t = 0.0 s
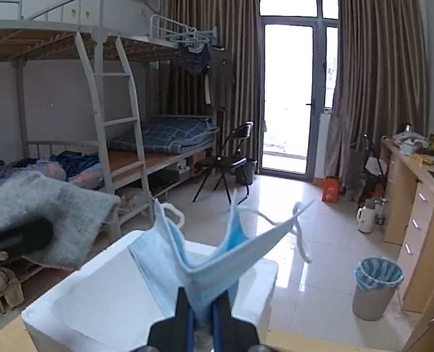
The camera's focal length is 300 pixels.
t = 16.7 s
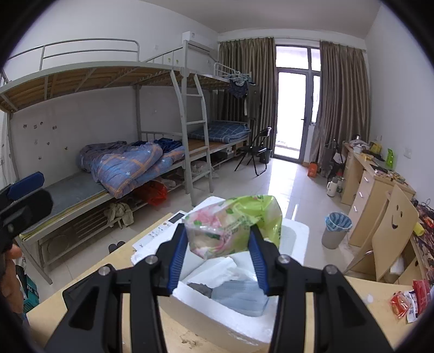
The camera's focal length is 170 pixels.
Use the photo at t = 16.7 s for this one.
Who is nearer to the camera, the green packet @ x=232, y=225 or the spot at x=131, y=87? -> The green packet @ x=232, y=225
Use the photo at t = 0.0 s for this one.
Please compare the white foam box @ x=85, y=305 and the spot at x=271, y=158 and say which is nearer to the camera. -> The white foam box @ x=85, y=305
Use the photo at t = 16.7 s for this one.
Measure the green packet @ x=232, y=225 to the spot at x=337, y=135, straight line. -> 3.43 m
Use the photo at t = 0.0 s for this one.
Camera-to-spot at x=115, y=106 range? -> 3.24 m
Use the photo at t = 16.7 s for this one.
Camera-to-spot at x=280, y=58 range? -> 2.59 m
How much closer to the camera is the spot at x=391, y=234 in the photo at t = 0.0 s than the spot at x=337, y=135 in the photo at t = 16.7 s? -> 0.36 m
